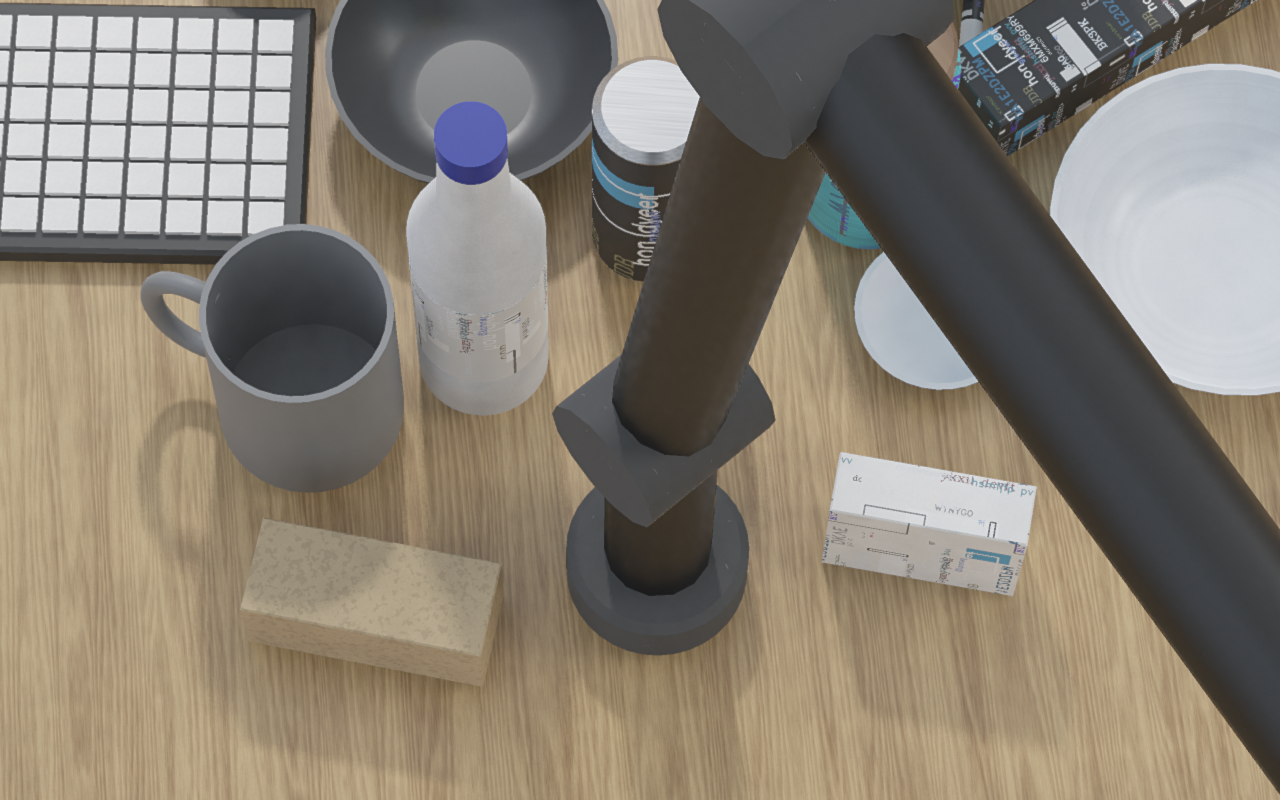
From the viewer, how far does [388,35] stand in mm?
1929

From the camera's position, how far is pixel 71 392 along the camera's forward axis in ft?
6.140

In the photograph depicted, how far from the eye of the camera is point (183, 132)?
1.904 metres

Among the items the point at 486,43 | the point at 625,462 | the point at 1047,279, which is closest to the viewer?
the point at 1047,279

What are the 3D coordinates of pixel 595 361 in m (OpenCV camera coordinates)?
(-0.021, -0.018, 1.881)

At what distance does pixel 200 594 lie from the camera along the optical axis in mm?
1835

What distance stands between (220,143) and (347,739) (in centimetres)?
29.3

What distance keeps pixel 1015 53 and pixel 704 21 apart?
0.687 metres

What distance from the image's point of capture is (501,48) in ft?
6.356

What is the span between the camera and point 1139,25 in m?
1.903

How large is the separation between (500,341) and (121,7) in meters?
0.280

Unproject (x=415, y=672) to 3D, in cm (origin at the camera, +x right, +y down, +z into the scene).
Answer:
(-10.0, 12.2, 181.9)

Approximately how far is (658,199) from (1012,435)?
20.3 cm

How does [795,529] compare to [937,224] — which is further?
[795,529]

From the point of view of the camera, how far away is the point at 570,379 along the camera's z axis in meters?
1.877

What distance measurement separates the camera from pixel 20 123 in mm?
1908

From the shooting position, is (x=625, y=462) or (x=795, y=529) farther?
(x=795, y=529)

